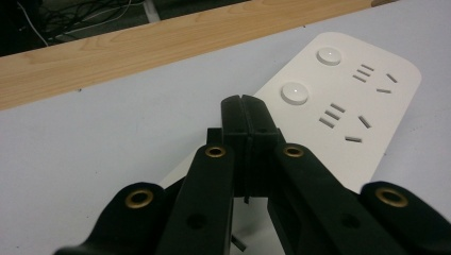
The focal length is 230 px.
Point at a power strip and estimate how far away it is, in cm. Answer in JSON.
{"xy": [346, 112], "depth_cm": 11.9}
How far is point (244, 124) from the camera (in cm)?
8.7
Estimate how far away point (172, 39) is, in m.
0.239
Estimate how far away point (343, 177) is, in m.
0.098
